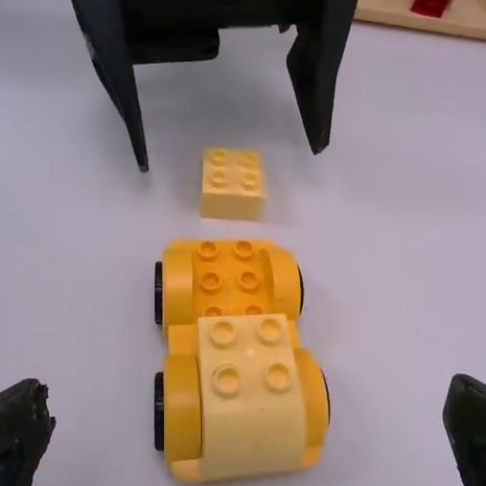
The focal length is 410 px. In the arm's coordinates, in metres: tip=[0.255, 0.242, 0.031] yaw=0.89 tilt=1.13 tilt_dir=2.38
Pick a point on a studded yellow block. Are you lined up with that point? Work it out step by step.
Studded yellow block: at (234, 175)
Where the gripper would land if lowered straight down: (225, 442)
Error right in the image: about 0.001 m
Error up in the image: about 0.134 m
Image right, in the arm's axes = (cos(yaw), sin(yaw)) = (cos(0.89), sin(0.89)) = (0.629, 0.777)
Image up, in the arm's axes = (-sin(yaw), cos(yaw)) = (-0.777, 0.629)
Move = error right * image right + error up * image up = 0.001 * (0.629, 0.777) + 0.134 * (-0.777, 0.629) = (-0.103, 0.085) m
Target = tip + move = (0.255, 0.242) + (-0.103, 0.085) = (0.152, 0.327) m
Distance to move = sqrt((-0.103)^2 + 0.085^2) = 0.134 m
Lined up (within 0.02 m)? 0.134 >= 0.02, so no
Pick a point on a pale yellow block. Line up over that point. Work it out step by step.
Pale yellow block: at (253, 405)
Where the gripper would land if lowered straight down: (225, 442)
Error right in the image: about 0.007 m
Error up in the image: about 0.010 m
Image right, in the arm's axes = (cos(yaw), sin(yaw)) = (cos(0.89), sin(0.89)) = (0.629, 0.777)
Image up, in the arm's axes = (-sin(yaw), cos(yaw)) = (-0.777, 0.629)
Move = error right * image right + error up * image up = 0.007 * (0.629, 0.777) + 0.010 * (-0.777, 0.629) = (-0.003, 0.012) m
Target = tip + move = (0.255, 0.242) + (-0.003, 0.012) = (0.252, 0.254) m
Distance to move = sqrt((-0.003)^2 + 0.012^2) = 0.012 m
Lined up to begin with (within 0.02 m)? 0.012 < 0.02, so yes
